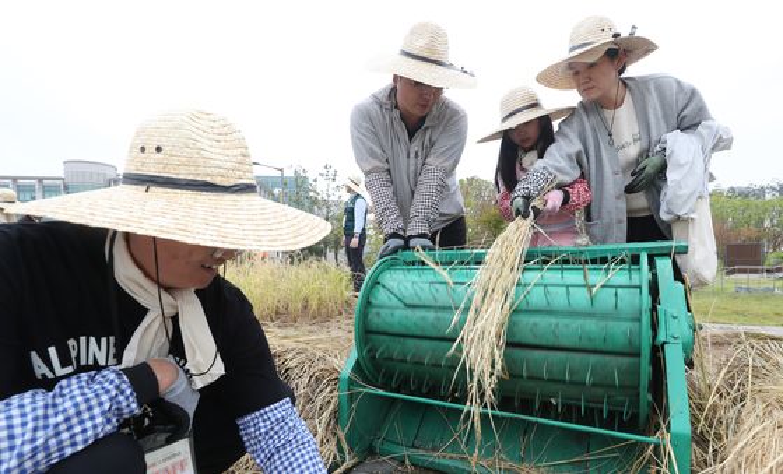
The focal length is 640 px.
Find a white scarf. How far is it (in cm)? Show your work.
Pixel: (155, 320)
Edge pixels: (106, 237), (211, 382)
Size in pixels = sqrt((211 - 106)^2 + (382 - 237)^2) = 179 px
Real size: about 25.5 cm
Depth = focal length * real size / size in pixels = 640 * 25.5 / 179 = 91.2 cm
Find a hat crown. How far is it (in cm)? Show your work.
Pixel: (190, 148)
Edge pixels: (130, 143), (249, 155)
Size in pixels = sqrt((249 - 130)^2 + (155 - 143)^2) = 120 px
Real size: about 15.5 cm
Depth = focal length * real size / size in pixels = 640 * 15.5 / 120 = 82.7 cm
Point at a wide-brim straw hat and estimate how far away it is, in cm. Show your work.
Pixel: (189, 192)
Edge pixels: (13, 206), (329, 225)
Size in pixels = sqrt((329 - 13)^2 + (225 - 206)^2) = 317 px
Real size: about 40.5 cm
Depth = focal length * real size / size in pixels = 640 * 40.5 / 317 = 81.8 cm
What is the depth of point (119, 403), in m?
0.814
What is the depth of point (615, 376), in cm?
106.0
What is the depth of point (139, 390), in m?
0.830
